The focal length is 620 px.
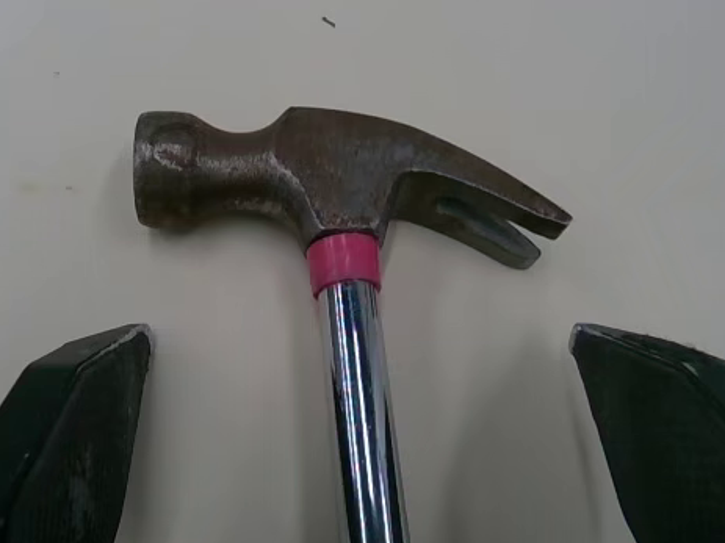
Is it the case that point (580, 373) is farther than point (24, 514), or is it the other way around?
point (580, 373)

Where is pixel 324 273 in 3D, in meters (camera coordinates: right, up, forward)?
(-0.006, 0.000, 0.103)

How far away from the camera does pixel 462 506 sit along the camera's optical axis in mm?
99

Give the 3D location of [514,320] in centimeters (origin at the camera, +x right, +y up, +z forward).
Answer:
(2.8, -0.9, 11.6)

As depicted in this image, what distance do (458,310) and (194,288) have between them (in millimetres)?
47

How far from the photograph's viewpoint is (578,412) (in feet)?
0.361

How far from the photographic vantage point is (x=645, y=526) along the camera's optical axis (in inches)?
3.34

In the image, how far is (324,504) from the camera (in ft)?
0.311

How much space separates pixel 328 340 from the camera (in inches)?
3.91

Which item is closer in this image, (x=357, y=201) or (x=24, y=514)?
(x=24, y=514)

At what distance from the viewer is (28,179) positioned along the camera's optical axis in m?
0.112

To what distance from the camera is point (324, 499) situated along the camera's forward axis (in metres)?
0.095

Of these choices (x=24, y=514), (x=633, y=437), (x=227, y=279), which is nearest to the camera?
(x=24, y=514)

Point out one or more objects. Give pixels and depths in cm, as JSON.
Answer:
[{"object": "hammer", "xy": [281, 168], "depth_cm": 10.5}]

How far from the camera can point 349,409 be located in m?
0.093

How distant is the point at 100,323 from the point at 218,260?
0.075 feet

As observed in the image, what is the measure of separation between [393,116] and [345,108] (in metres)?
0.010
